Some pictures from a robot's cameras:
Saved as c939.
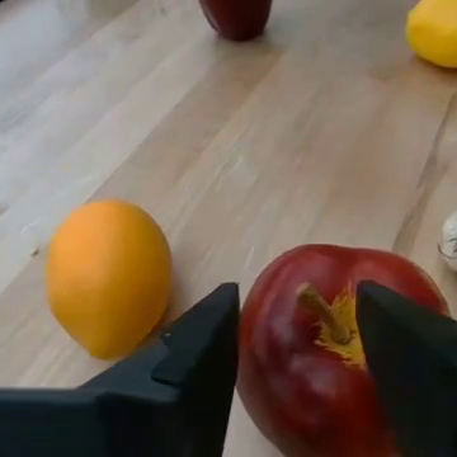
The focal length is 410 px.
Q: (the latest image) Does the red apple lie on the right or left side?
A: right
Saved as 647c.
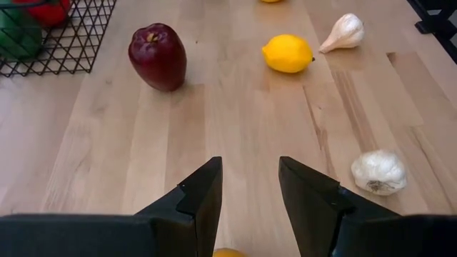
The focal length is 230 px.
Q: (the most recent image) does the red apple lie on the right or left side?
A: left
